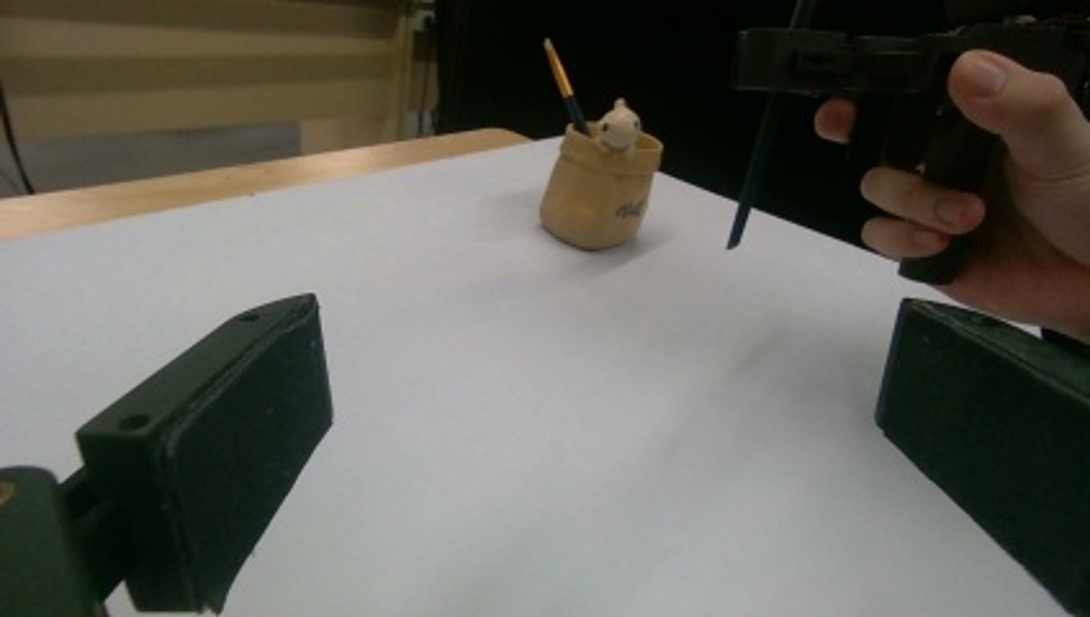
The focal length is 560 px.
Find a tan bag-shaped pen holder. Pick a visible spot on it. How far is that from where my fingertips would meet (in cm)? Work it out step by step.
Where the fingertips would meet: pixel (594, 317), depth ≈ 11.2 cm
Tan bag-shaped pen holder: pixel (600, 181), depth ≈ 39.2 cm
Forward = object depth − fingertip depth = 39.2 − 11.2 = 28.0 cm
Right of the fingertips ≈ 2.9 cm
Down from the fingertips ≈ -9.1 cm
Distance = √(forward² + right² + down²) = √(28.0² + 2.9² + (-9.1)²) = 29.6 cm
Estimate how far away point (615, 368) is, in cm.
30.0
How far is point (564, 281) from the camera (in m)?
0.370
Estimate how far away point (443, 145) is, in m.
0.633
